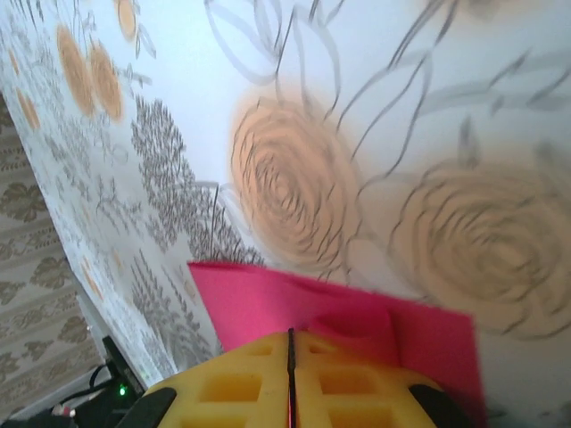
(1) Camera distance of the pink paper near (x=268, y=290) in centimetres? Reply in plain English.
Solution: That's 9.6 centimetres.
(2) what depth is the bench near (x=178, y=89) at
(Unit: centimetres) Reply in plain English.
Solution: It's 9.7 centimetres away.
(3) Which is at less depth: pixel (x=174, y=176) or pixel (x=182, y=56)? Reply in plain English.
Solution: It's pixel (x=182, y=56).
